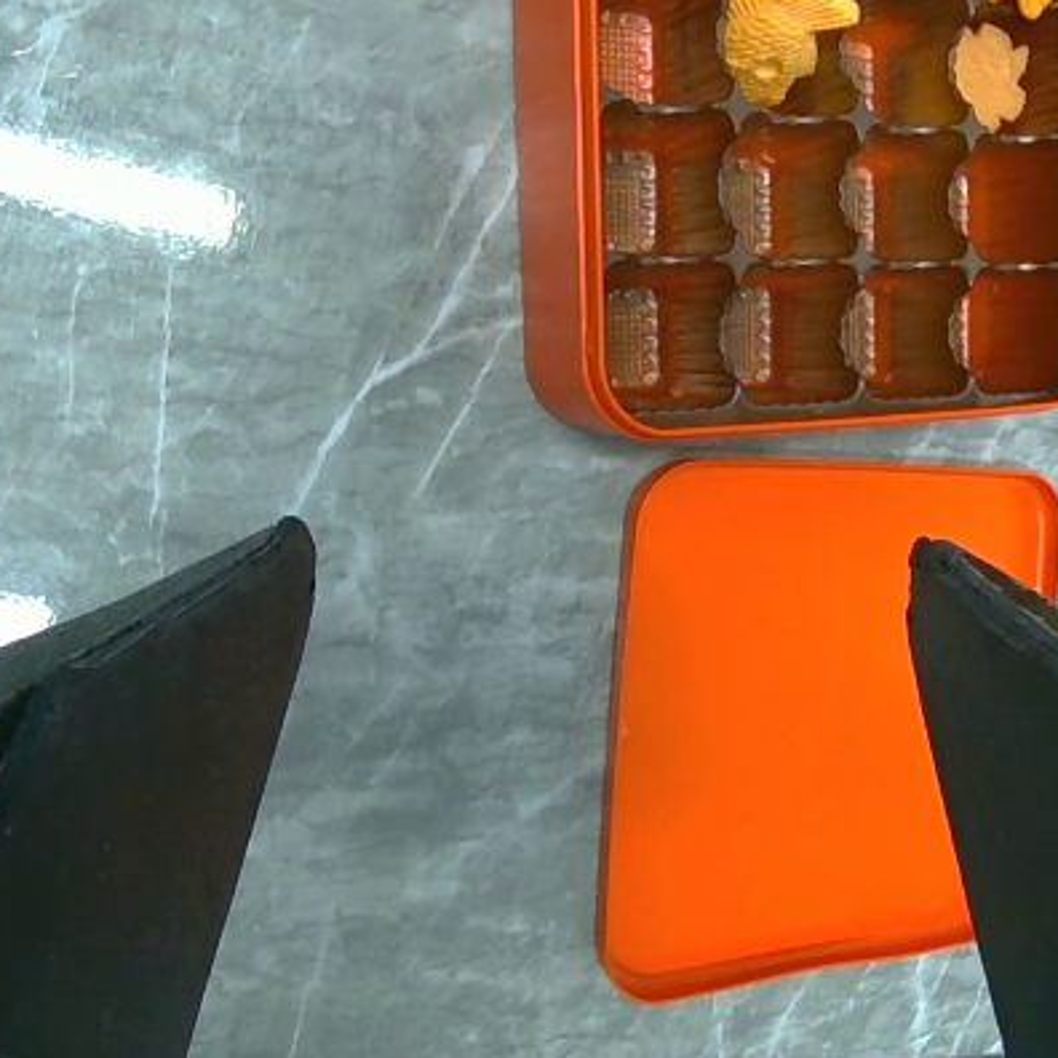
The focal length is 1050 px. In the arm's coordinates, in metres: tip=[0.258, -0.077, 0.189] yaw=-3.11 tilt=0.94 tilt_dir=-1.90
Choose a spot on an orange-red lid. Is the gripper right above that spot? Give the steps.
Orange-red lid: pixel (778, 845)
Spot straight below the gripper: (369, 475)
Gap right in the image ≈ 0.147 m
Gap up in the image ≈ -0.136 m
Image right, in the arm's axes = (cos(yaw), sin(yaw)) = (cos(-3.11), sin(-3.11)) = (-1.000, -0.032)
Image up, in the arm's axes = (-sin(yaw), cos(yaw)) = (0.032, -1.000)
Move = gap right × image right + gap up × image up = 0.147 × (-1.000, -0.032) + (-0.136) × (0.032, -1.000) = (-0.151, 0.131) m
Target = tip + move = (0.258, -0.077) + (-0.151, 0.131) = (0.107, 0.054) m
Distance to move = √((-0.151)² + 0.131²) = 0.200 m
Lined up (within 0.02 m)? 0.200 ≥ 0.02, so no
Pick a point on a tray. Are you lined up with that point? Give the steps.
Tray: pixel (720, 239)
Spot straight below the gripper: (369, 475)
Gap right in the image ≈ 0.097 m
Gap up in the image ≈ 0.073 m
Image right, in the arm's axes = (cos(yaw), sin(yaw)) = (cos(-3.11), sin(-3.11)) = (-1.000, -0.032)
Image up, in the arm's axes = (-sin(yaw), cos(yaw)) = (0.032, -1.000)
Move = gap right × image right + gap up × image up = 0.097 × (-1.000, -0.032) + 0.073 × (0.032, -1.000) = (-0.095, -0.076) m
Target = tip + move = (0.258, -0.077) + (-0.095, -0.076) = (0.163, -0.153) m
Distance to move = √((-0.095)² + (-0.076)²) = 0.122 m
Lined up (within 0.02 m)? 0.122 ≥ 0.02, so no
